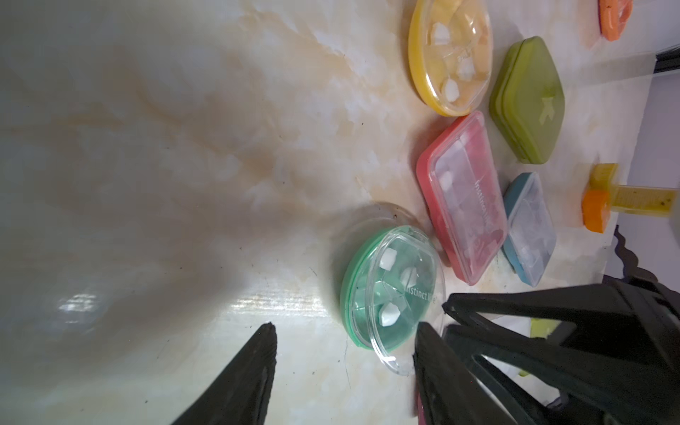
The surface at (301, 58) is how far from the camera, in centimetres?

Roughly 11.1 centimetres.

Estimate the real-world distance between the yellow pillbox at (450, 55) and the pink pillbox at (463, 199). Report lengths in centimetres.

Roughly 8.6 centimetres.

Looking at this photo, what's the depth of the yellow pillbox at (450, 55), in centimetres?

Roughly 15.1 centimetres.

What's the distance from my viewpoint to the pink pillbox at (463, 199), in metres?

Roughly 0.162 metres.

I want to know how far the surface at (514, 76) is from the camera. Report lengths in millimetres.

Roughly 189 millimetres.

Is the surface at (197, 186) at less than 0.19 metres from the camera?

Yes.

